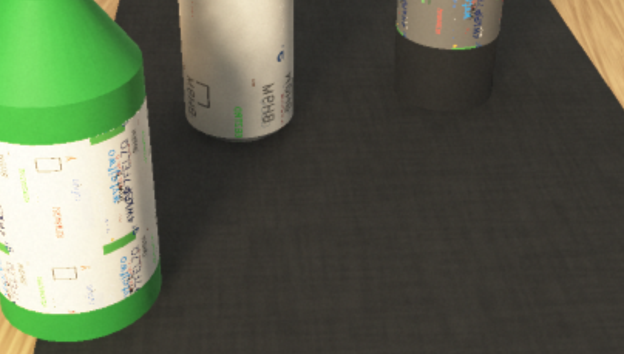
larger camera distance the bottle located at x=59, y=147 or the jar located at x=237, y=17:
the jar
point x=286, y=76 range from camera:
20.9 in
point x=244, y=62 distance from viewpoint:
20.0 in
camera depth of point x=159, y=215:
19.1 in
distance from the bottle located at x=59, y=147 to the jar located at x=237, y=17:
6.3 in
